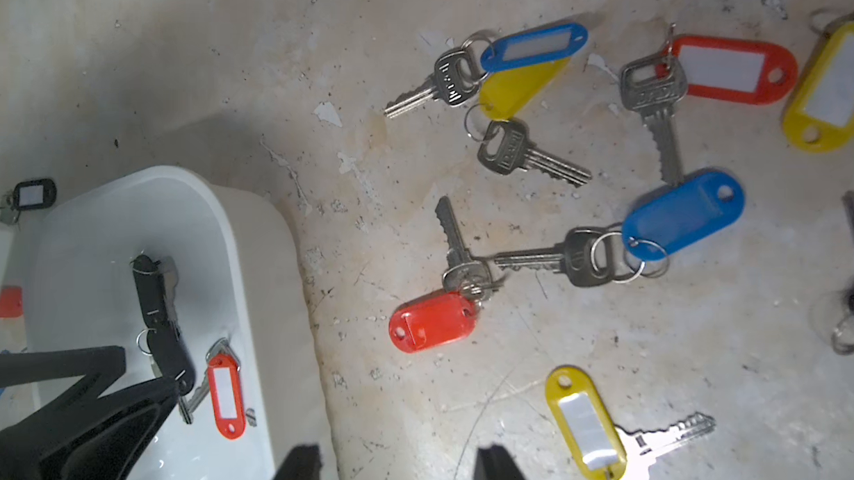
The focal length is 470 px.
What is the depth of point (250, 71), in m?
0.29
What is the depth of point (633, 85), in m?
0.20
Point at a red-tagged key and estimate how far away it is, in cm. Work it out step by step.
Position in the image: (435, 319)
Edges: (425, 296), (441, 344)
Apparent size = √((441 − 425)² + (344 − 296)²) = 51 px
Actual size ≈ 2.4 cm
Distance = focal length × actual size / apparent size = 470 × 2.4 / 51 = 22.1 cm
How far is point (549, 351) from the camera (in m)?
0.22
